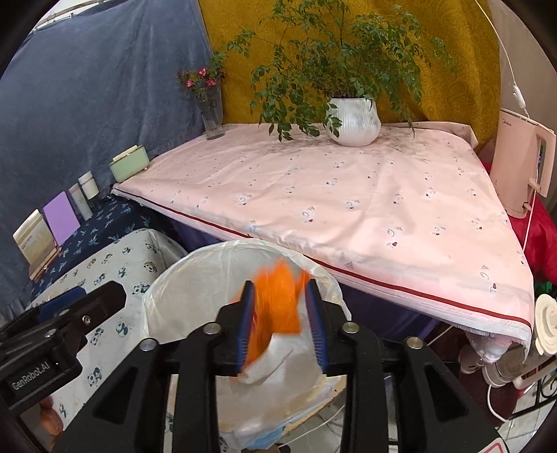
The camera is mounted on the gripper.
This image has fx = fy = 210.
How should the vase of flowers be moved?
Grip it gently around the body and keep it upright so it doesn't tip or break.
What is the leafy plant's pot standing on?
A cloth-covered surface
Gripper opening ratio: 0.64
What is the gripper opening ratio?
0.64
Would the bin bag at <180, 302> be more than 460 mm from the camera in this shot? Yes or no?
No
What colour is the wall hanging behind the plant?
It is mustard yellow.
